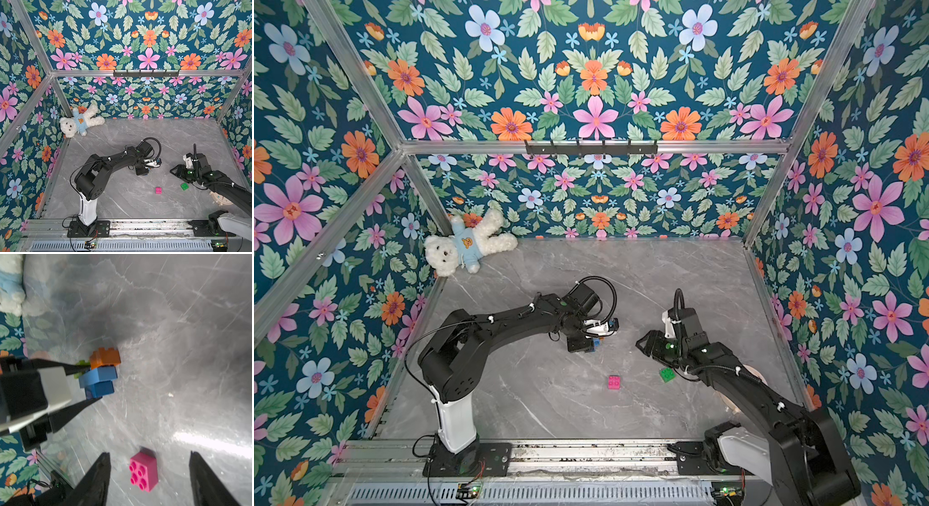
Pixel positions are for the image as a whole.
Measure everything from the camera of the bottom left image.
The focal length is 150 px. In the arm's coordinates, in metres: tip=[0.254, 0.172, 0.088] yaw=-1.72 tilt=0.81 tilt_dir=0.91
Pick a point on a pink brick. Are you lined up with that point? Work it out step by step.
Pink brick: at (143, 471)
Going straight down, the gripper lands at: (199, 421)
Error right in the image: about -0.059 m
Error up in the image: about -0.070 m
Image right, in the arm's axes = (cos(yaw), sin(yaw)) = (cos(-1.72), sin(-1.72)) = (-0.149, -0.989)
Image up, in the arm's axes = (-sin(yaw), cos(yaw)) = (0.989, -0.149)
Move = error right * image right + error up * image up = -0.059 * (-0.149, -0.989) + (-0.070) * (0.989, -0.149) = (-0.060, 0.069) m
Goal = tip + move = (0.254, 0.172) + (-0.060, 0.069) = (0.194, 0.241) m
Length of the move = sqrt((-0.060)^2 + 0.069^2) = 0.091 m
Lined up (within 0.02 m)? 0.091 >= 0.02, so no
